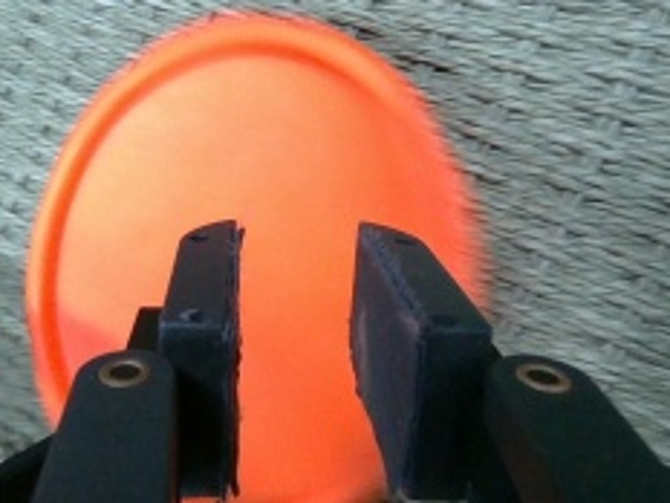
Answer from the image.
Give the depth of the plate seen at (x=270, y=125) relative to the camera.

183 mm

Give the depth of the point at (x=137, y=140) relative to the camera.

190 mm

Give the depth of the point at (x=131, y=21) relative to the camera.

215 mm

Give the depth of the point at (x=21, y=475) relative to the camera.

59 mm

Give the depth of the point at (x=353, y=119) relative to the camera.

178 mm

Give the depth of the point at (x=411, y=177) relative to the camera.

173 mm

